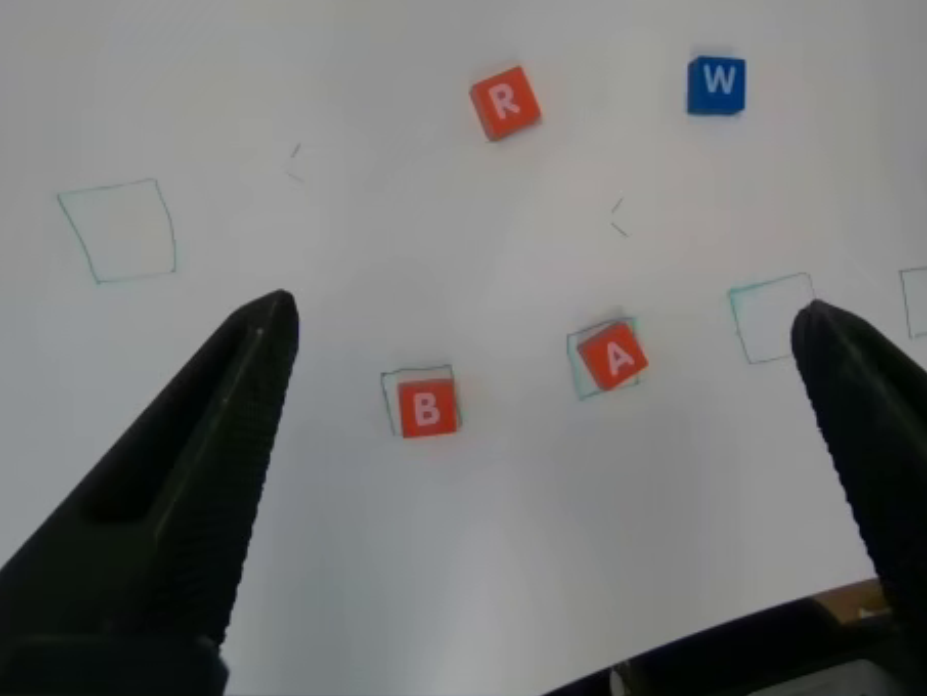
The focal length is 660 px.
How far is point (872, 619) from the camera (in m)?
0.455
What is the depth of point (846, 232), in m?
0.421
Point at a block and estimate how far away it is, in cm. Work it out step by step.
Location: (504, 99)
Endpoints: (479, 115), (532, 91)
Apparent size = sqrt((532 - 479)^2 + (115 - 91)^2) = 58 px
Actual size: about 3.2 cm
Distance from the camera = focal length * actual size / apparent size = 660 * 3.2 / 58 = 36.4 cm
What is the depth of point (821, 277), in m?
0.419
